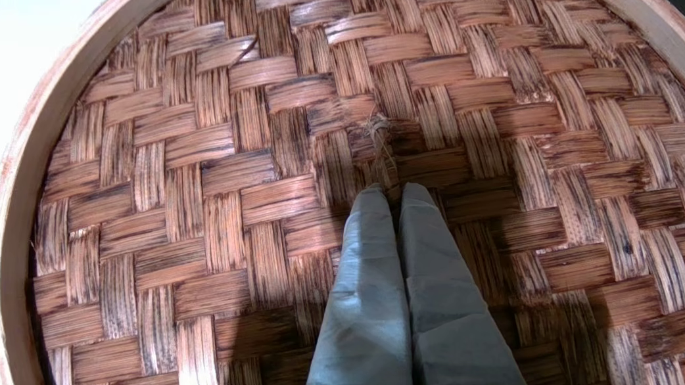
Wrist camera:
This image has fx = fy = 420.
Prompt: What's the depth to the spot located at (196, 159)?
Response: 16 centimeters or so.

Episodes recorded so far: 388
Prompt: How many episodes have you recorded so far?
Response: I have recorded 388 episodes so far.

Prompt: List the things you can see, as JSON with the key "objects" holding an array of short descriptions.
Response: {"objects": ["round brown woven tray with a pale rim", "grey gripper fingers", "small tuft of frayed fibre"]}

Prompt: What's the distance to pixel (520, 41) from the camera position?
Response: Somewhere near 18 centimeters.

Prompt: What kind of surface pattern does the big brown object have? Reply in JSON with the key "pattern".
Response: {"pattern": "woven"}

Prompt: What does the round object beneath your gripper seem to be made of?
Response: It seems to be made of woven bamboo or a similar plant material.

